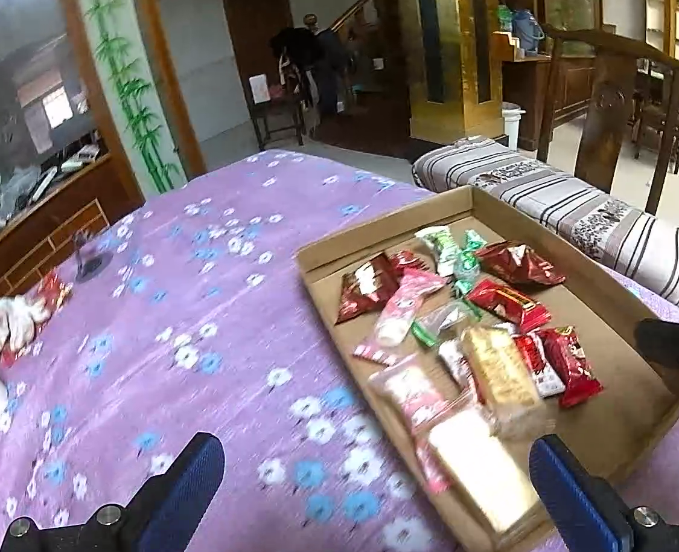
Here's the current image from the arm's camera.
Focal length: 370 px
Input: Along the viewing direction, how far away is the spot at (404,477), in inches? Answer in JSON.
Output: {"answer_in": 7.9}
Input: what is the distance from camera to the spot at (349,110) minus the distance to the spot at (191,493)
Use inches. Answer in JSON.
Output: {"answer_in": 123.3}
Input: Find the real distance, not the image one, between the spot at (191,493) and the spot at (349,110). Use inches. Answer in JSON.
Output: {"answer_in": 138.6}
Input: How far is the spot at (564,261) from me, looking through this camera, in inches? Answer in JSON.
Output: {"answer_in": 11.0}
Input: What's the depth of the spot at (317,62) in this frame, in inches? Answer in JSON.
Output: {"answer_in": 108.7}
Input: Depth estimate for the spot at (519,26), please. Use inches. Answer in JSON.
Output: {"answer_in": 70.4}
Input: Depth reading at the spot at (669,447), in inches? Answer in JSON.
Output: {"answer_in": 6.0}
